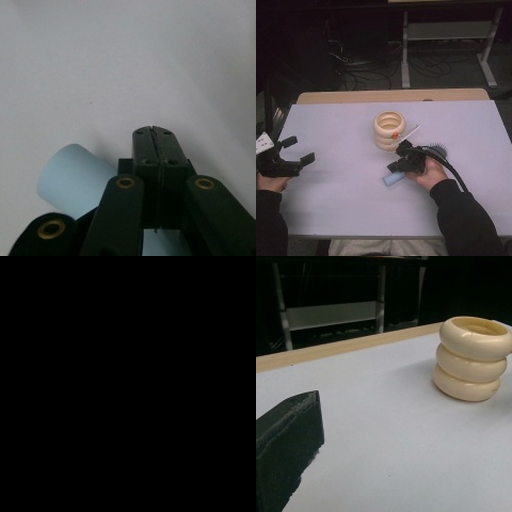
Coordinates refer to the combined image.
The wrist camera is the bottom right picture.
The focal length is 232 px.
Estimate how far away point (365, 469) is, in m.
0.22
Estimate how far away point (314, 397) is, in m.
0.08
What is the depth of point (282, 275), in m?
1.38
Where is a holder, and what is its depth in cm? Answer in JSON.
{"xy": [469, 356], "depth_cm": 29.6}
